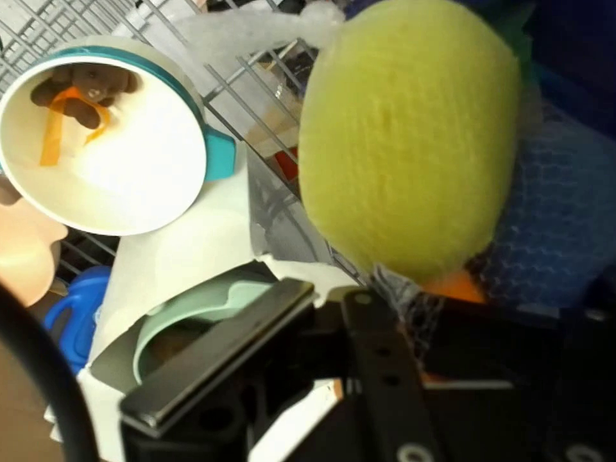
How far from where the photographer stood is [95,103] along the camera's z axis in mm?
309

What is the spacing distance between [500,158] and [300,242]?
21.1cm

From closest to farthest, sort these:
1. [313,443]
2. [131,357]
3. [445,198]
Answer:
[313,443]
[445,198]
[131,357]

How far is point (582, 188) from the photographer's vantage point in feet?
0.45

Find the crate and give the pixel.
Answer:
(594, 44)

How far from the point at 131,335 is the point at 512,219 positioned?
0.25 meters

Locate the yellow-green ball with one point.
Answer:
[408,137]

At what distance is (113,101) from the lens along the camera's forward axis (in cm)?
32.1

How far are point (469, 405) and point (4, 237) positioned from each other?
34.7 cm

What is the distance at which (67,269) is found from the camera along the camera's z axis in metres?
0.42

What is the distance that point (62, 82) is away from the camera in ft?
0.95

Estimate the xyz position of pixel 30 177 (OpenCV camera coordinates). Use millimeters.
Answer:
(-182, -35, 309)

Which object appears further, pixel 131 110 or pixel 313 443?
pixel 131 110

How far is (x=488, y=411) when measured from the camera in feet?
0.28

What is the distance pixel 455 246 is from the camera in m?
0.14

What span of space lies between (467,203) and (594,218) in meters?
0.04

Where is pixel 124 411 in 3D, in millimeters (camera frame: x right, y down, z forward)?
(-33, 32, 83)

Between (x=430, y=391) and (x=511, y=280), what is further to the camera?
(x=511, y=280)

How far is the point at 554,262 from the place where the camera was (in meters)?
0.14
